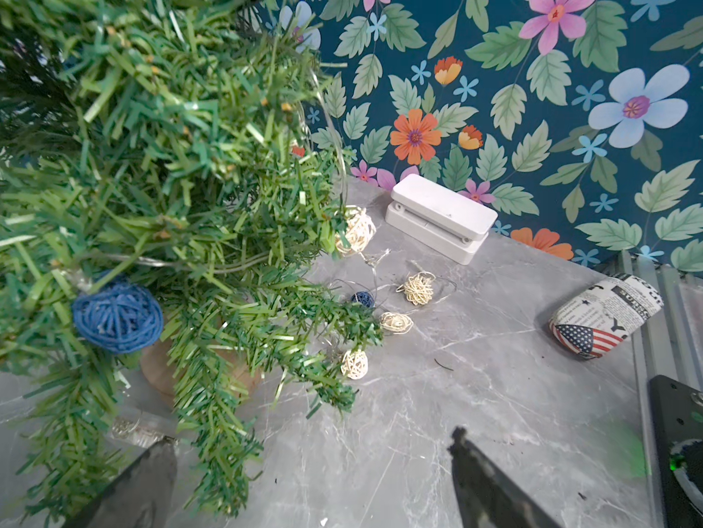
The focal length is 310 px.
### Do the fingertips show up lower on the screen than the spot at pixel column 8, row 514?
No

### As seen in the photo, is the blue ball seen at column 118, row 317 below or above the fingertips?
Above

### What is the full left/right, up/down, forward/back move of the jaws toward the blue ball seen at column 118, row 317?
2.8 in to the left, 1.0 in up, 1.3 in forward

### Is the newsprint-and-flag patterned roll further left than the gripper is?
No

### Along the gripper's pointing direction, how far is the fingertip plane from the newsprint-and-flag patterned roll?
Approx. 9.4 in

